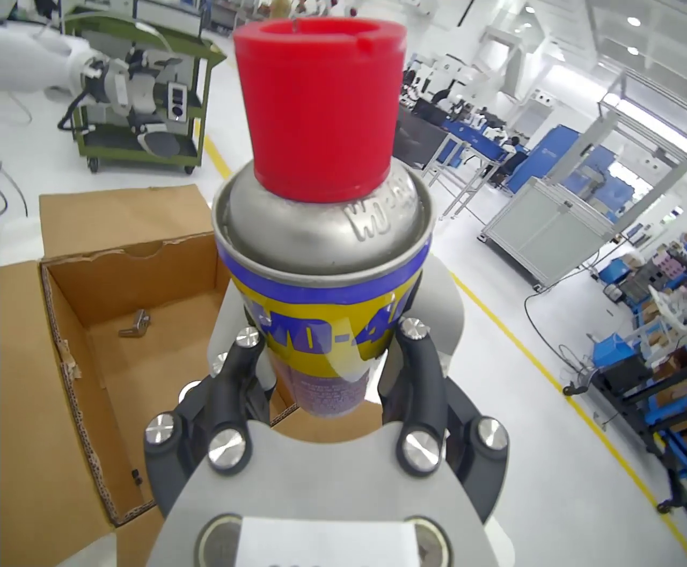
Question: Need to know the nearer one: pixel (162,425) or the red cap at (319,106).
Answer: The red cap at (319,106)

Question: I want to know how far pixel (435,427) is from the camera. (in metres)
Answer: ~0.062 m

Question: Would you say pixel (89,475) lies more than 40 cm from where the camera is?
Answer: Nope

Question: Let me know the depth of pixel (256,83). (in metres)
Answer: ~0.049 m

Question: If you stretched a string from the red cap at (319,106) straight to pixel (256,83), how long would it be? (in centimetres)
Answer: ~1.4 cm

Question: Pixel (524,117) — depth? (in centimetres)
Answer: ~504.7 cm

